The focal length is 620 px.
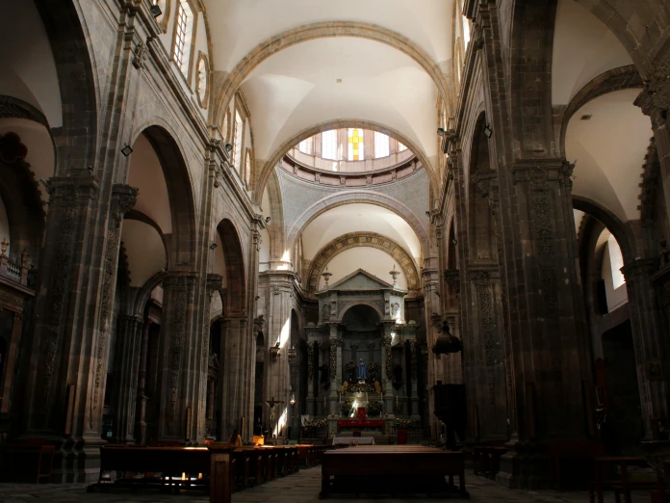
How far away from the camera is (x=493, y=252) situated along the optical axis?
16814 mm

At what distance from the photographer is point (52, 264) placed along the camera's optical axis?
35.8 feet

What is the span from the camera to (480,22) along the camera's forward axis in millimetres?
12207

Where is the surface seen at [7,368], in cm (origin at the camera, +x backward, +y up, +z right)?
(-1927, -365, -1022)

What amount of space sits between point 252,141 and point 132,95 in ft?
42.5

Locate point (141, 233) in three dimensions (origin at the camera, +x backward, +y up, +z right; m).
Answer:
(-24.55, 0.71, -7.70)

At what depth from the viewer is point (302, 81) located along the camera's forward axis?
78.7 feet

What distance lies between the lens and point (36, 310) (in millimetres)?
10698

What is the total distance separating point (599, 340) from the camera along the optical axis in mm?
23493

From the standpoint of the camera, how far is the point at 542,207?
10.5 metres

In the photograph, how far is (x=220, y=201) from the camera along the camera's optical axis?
2045 centimetres

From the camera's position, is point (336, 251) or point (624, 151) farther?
point (336, 251)

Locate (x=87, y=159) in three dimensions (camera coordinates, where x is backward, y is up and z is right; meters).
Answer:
(-11.53, 1.71, -4.62)

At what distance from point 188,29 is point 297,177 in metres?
16.9

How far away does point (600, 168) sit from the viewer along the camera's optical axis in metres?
18.0

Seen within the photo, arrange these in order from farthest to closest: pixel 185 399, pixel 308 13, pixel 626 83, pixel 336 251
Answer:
pixel 336 251, pixel 308 13, pixel 185 399, pixel 626 83

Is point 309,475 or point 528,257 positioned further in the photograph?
point 309,475

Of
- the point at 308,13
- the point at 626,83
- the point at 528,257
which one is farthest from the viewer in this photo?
the point at 308,13

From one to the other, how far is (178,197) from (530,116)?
33.9ft

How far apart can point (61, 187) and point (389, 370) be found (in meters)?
27.7

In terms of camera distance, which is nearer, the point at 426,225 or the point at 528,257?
the point at 528,257

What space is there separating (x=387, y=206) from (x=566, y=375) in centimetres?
2522

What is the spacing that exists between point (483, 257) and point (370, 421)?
63.4 feet
